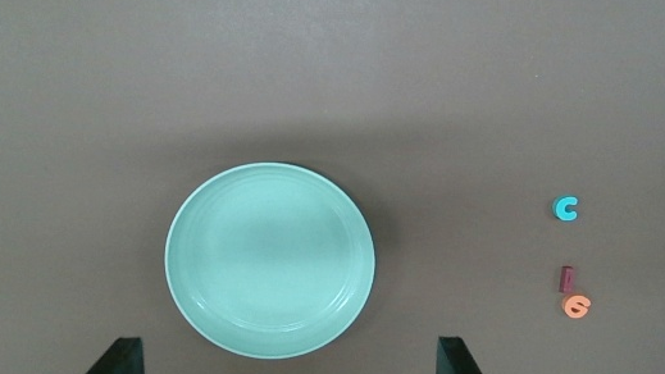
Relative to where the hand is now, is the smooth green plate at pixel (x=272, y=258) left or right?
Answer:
Left
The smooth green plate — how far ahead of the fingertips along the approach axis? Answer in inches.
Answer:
12.6 in
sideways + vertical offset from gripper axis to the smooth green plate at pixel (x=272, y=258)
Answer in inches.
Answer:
Left: 1.6 in / down: 2.4 in
